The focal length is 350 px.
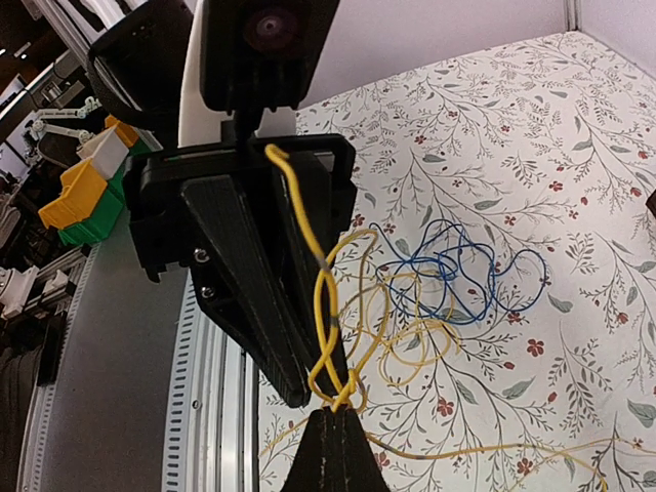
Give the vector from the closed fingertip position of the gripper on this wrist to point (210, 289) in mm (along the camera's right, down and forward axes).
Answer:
(-50, -34, 44)

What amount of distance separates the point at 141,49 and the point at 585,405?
0.39 meters

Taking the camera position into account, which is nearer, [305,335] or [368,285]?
[305,335]

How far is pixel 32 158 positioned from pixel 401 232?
12.741ft

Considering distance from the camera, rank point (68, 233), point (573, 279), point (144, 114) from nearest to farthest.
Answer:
point (144, 114), point (573, 279), point (68, 233)

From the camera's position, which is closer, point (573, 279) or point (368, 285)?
point (573, 279)

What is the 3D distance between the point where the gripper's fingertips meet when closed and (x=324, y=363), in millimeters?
19

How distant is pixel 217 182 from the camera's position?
11.5 centimetres

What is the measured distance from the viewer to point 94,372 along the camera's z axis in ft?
1.50

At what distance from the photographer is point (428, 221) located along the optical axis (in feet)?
1.28

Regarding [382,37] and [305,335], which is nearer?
[305,335]

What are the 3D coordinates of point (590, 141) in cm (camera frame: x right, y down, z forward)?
(34.6, -13.5, 35.9)

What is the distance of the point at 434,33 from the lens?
61.3 cm

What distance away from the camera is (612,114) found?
0.37 meters

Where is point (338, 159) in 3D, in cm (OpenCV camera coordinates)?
(0.4, -3.9, 15.6)

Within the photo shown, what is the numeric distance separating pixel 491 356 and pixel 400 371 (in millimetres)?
85

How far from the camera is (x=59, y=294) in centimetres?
63.0

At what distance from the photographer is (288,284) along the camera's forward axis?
11.5 cm

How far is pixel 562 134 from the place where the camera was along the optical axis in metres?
0.39

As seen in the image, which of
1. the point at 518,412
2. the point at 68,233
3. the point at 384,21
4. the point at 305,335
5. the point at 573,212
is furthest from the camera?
the point at 68,233

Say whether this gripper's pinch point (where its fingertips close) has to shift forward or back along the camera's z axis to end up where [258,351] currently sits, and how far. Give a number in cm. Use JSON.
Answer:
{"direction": "forward", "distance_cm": 2.9}

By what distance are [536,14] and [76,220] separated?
1.11m

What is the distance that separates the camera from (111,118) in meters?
0.80

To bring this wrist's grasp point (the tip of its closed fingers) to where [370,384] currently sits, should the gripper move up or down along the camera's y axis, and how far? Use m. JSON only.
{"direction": "down", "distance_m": 0.078}

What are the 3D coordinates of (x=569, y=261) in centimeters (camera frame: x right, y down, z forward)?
(24.0, 1.8, 29.2)

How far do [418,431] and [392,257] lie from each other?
0.19 m

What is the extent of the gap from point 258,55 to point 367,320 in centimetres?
29.5
